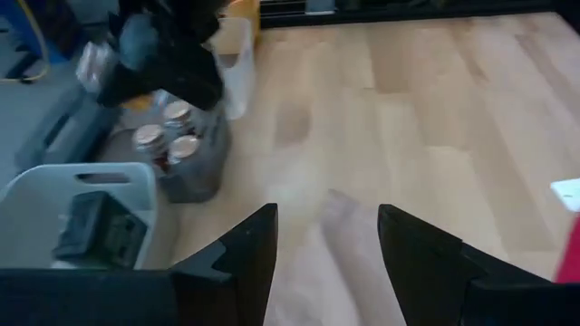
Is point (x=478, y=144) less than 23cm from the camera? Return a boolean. False
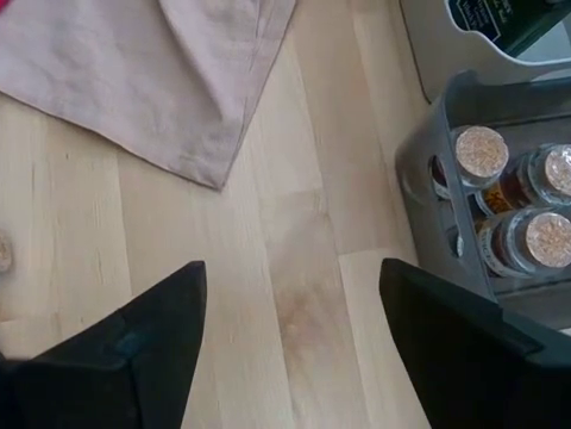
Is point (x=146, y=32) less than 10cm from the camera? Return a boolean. False
